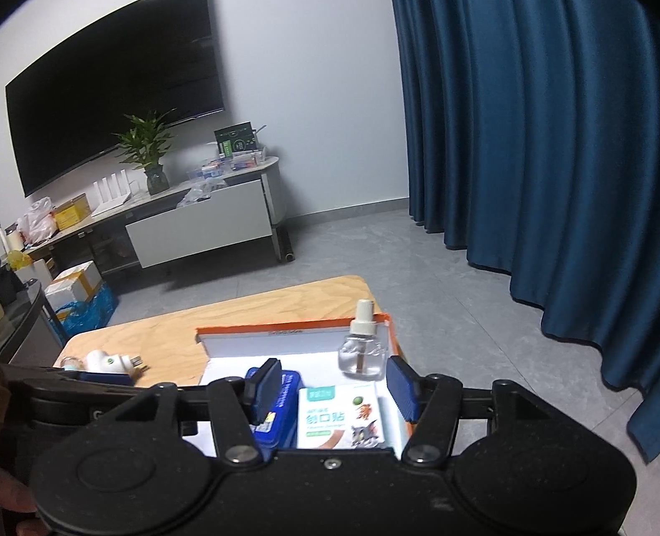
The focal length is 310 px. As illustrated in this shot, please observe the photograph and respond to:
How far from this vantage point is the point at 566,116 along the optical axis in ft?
1.84

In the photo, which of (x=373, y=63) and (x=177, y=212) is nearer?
(x=177, y=212)

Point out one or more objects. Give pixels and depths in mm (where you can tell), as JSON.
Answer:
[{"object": "tin", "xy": [289, 393]}, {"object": "low cabinet", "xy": [197, 231], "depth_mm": 1152}, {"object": "bottle", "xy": [362, 351], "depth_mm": 291}, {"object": "plaster box", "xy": [339, 414], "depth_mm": 229}]

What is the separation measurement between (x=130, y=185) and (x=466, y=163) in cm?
159.2

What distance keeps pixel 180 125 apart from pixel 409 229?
4.175 ft

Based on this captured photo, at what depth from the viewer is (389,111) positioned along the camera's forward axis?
149.0 cm

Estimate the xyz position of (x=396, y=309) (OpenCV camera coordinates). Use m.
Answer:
(0.216, 0.135, 0.995)

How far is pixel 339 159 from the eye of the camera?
1576 mm

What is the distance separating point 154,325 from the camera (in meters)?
0.43

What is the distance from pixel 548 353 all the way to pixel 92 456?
0.96 m

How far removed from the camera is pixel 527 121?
69.3 centimetres

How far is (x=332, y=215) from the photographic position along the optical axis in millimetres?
1717

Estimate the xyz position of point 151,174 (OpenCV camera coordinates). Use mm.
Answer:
(-805, -439, 1201)

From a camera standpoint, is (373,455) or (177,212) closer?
(373,455)

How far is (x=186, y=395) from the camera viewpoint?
0.259ft

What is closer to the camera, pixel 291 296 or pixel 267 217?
pixel 291 296

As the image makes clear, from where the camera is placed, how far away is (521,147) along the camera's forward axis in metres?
0.83

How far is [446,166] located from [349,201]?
0.60m
